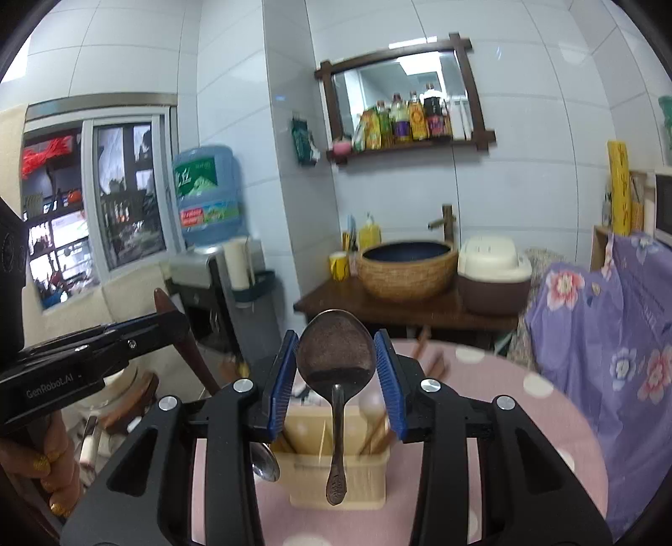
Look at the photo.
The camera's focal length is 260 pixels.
Estimate how far from the lens the cream holder seen at (367, 479) is. Estimated at 20.5 cm.
The surface at (470, 264) — depth? I'd estimate 63.6 cm.
Estimate the camera's range to the surface at (224, 138). Roughly 96.7 cm from the viewpoint.
I'd like to know the distance between the surface at (470, 264) and the cream holder seen at (367, 479). That's roughly 59.4 cm.
What depth would a depth sensor at the camera report for the dark metal spoon seen at (335, 357)? The depth is 11.9 cm.
camera to the surface at (373, 115) distance pls Around 96.4 cm.
how far is it the surface at (224, 138) to the dark metal spoon seen at (335, 357) About 116.8 cm, straight-line.
Distance of the surface at (366, 166) from the lens? About 114.4 cm.
